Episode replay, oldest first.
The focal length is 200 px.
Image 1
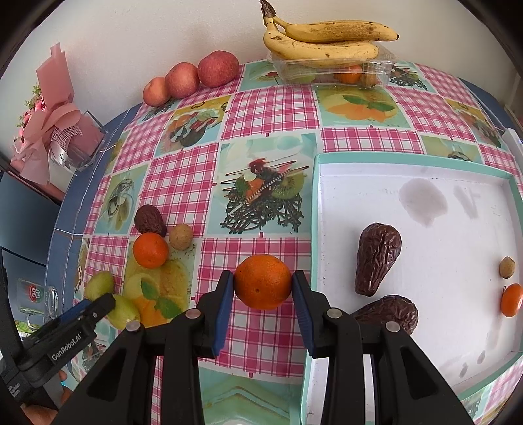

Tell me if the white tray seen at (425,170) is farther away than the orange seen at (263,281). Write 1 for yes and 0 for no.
1
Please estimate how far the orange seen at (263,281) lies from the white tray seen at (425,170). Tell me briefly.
Best guess: 18.9 cm.
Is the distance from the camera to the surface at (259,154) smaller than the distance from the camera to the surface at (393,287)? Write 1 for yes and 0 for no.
0
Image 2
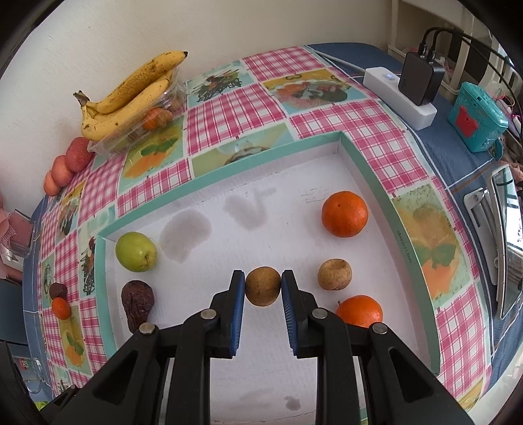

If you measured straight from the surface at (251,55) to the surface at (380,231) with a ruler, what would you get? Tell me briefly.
Around 40.5 cm, point to point.
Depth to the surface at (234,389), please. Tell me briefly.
12.8 cm or so.
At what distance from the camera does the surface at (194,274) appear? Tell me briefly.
Roughly 17.1 cm from the viewpoint.
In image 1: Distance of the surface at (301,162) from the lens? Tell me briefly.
About 19.8 cm from the camera.
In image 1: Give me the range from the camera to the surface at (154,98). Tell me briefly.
Estimated at 32.2 cm.
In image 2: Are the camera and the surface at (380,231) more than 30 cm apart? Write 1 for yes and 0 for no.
0
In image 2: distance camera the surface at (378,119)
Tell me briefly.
Close to 18.3 cm.
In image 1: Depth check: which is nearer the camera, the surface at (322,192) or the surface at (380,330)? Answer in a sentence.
The surface at (380,330) is the nearer one.
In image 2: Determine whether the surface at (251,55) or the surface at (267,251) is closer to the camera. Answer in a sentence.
That would be the surface at (267,251).
